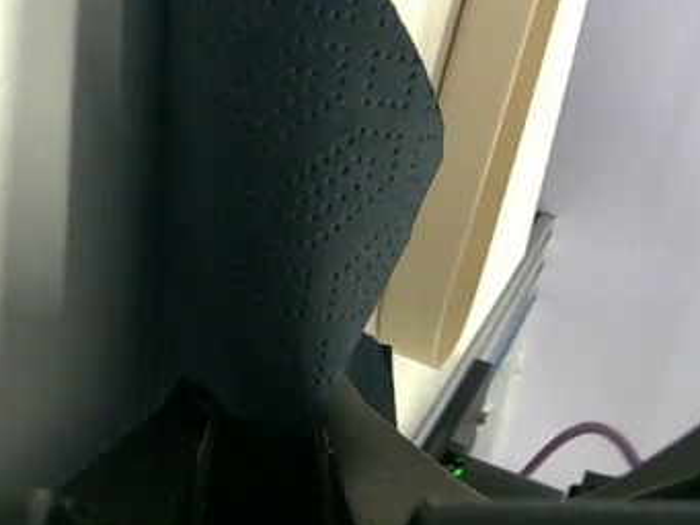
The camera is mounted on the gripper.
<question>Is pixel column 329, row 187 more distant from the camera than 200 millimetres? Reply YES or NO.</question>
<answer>NO</answer>
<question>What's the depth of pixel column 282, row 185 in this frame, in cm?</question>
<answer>9.2 centimetres</answer>
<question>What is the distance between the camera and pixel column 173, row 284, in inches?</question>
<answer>4.2 inches</answer>
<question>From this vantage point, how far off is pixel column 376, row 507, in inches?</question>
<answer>3.0 inches</answer>
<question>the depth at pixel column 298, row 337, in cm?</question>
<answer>9.8 centimetres</answer>
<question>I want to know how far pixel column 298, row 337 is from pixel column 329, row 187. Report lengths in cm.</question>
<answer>1.9 centimetres</answer>
